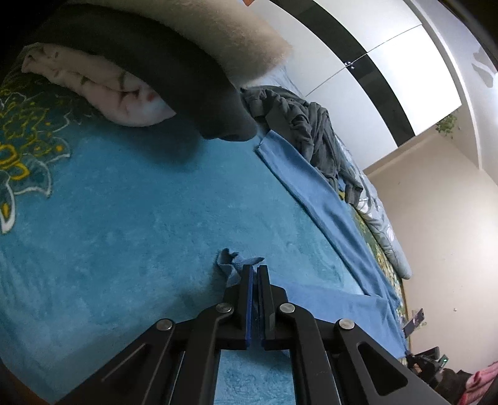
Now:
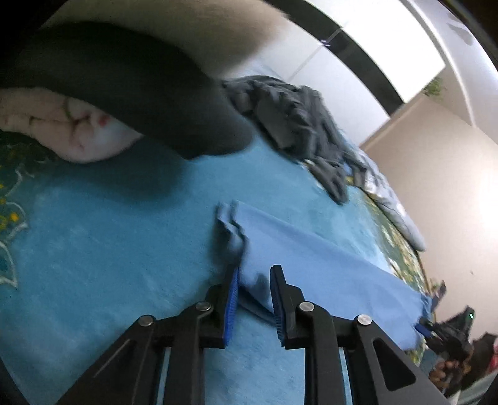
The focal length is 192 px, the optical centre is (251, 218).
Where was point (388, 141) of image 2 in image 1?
[393, 171]
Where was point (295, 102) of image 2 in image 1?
[302, 115]
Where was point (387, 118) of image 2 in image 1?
[396, 148]
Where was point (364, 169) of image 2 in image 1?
[360, 188]
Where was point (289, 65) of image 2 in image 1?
[310, 80]
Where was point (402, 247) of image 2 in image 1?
[385, 269]
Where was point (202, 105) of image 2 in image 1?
[223, 102]
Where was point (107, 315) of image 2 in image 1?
[118, 232]
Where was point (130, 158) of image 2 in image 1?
[159, 131]
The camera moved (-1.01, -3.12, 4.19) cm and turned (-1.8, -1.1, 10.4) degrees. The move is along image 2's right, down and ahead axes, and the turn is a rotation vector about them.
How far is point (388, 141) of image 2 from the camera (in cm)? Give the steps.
In image 1: (393, 171)
Lens distortion: too large to triangulate
Estimated depth ≈ 255.3 cm
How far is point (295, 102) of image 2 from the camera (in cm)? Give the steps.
In image 1: (302, 115)
Lens distortion: too large to triangulate
Estimated depth ≈ 30.4 cm
